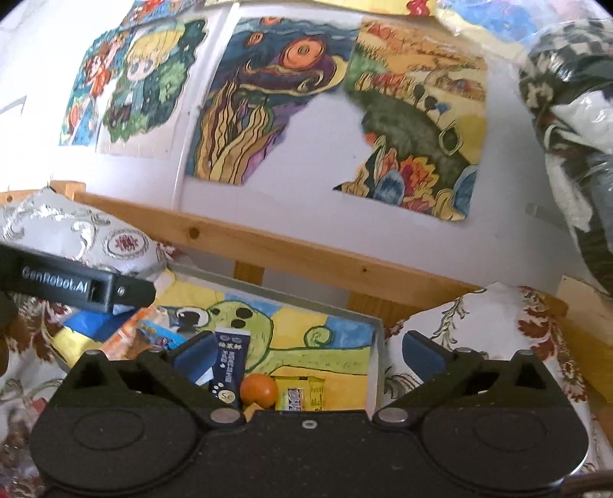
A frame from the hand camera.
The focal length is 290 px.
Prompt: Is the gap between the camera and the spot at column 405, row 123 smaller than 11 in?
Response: no

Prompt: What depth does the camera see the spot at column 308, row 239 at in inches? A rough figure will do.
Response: 20 in

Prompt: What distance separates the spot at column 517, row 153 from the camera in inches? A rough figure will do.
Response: 16 in

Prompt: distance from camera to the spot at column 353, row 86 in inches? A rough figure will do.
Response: 17 in

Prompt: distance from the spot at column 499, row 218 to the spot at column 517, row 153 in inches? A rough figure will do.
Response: 5 in

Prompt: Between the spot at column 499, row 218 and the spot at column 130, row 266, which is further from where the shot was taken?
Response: the spot at column 499, row 218

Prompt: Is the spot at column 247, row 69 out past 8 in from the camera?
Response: yes

